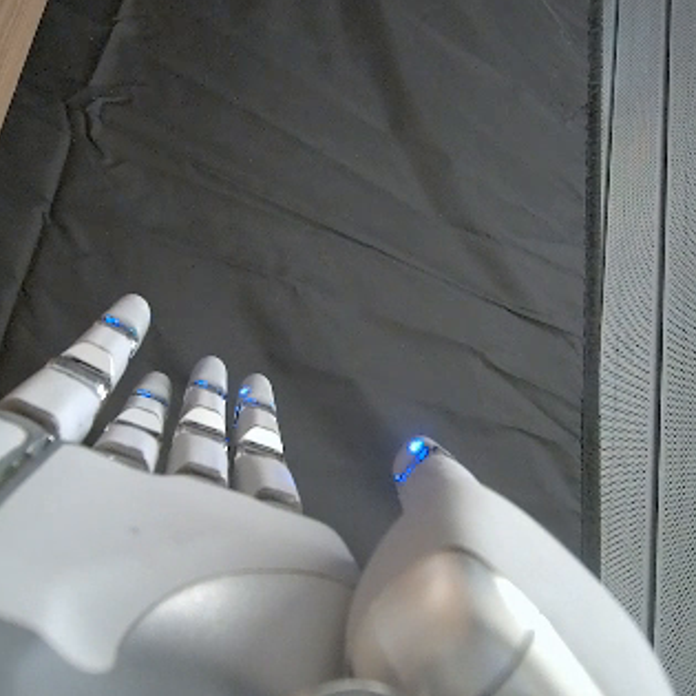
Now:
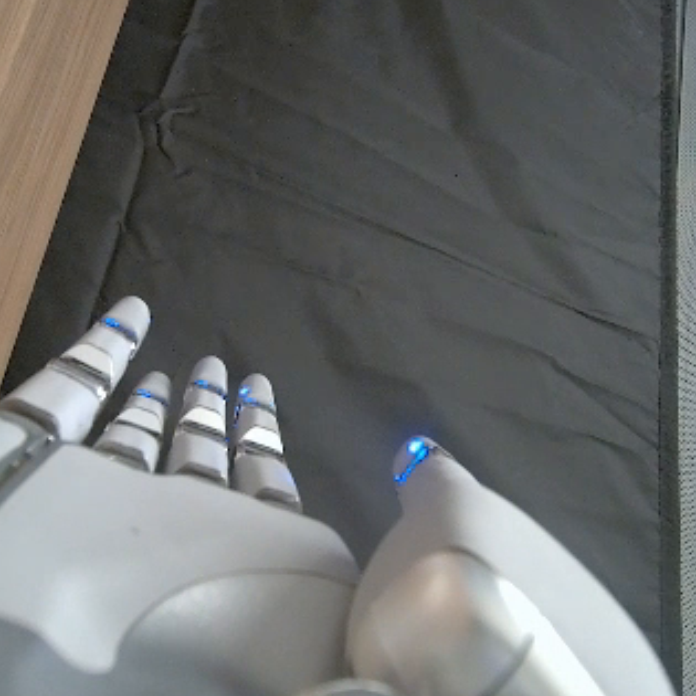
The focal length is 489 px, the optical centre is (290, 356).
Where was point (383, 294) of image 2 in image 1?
[319, 292]
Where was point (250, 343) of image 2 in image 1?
[183, 338]
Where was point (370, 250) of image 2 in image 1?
[306, 248]
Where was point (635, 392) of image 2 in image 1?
[561, 387]
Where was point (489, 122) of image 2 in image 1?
[425, 124]
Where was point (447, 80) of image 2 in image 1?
[385, 81]
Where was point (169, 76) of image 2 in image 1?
[99, 63]
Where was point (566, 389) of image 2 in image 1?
[495, 385]
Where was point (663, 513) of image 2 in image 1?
[583, 502]
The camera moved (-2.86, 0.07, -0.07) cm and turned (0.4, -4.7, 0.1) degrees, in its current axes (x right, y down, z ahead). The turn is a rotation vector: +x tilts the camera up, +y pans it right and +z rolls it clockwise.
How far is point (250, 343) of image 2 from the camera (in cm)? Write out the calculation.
Match in image 1: (183, 338)
Lens distortion: small
Without the rotation = (183, 338) rotated by (-0.4, 4.7, -0.1) degrees = (224, 342)
Shift in x = 224 - 250 = -26 px
Pixels from centre = 224 - 290 = -66 px
Depth = (focal length · move right - pixels from centre · move ahead) / shift = (489 · (-2.86) - (-66) · (-0.07)) / (-26) = (-1398.54 - 4.62) / (-26) = -1403.16 / (-26) = 54.0 cm
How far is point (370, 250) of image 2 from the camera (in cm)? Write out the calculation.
Match in image 1: (306, 248)
Lens distortion: small, but non-square pixels can throw off triangulation
Depth by eye ≈ 61.3 cm
